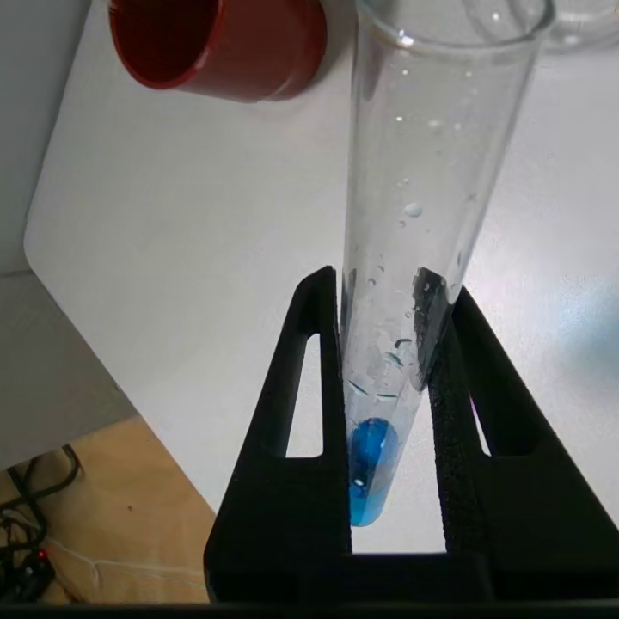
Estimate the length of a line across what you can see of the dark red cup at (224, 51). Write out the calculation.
True span ≈ 10.9 cm
Edges: (117, 51), (323, 51)
Span in pixels = 323 - 117 = 206 px
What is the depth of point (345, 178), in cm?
32.5
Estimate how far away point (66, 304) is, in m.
0.51
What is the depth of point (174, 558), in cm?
192.6
